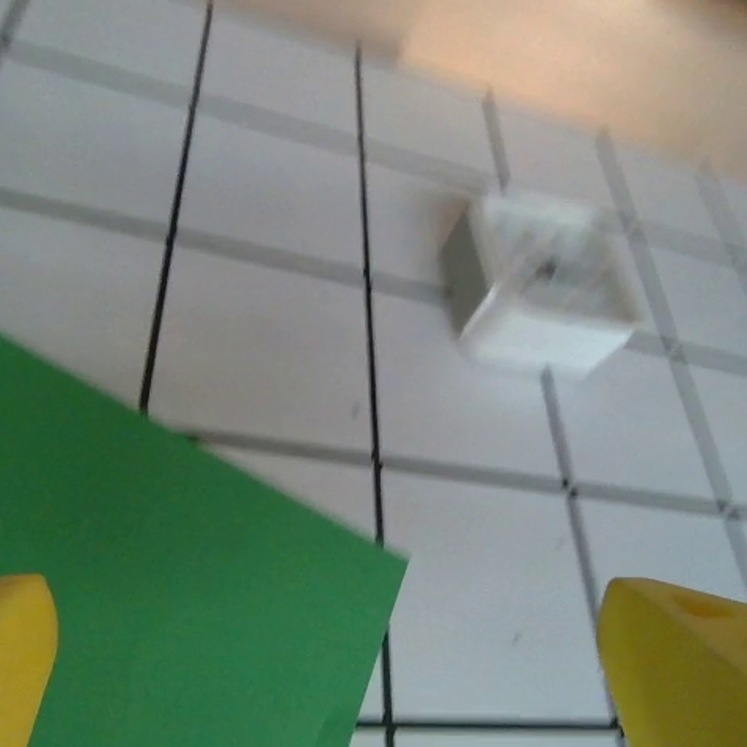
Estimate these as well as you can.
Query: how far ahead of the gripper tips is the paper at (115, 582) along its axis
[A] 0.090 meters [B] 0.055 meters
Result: [A] 0.090 meters
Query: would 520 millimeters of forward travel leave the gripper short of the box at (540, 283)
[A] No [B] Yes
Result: [A] No
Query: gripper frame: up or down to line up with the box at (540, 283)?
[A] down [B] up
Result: [A] down
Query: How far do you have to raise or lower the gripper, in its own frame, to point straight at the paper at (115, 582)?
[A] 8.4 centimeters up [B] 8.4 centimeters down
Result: [B] 8.4 centimeters down
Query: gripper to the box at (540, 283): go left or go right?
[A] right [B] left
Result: [A] right
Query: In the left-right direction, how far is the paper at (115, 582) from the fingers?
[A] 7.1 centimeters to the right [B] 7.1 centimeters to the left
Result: [B] 7.1 centimeters to the left
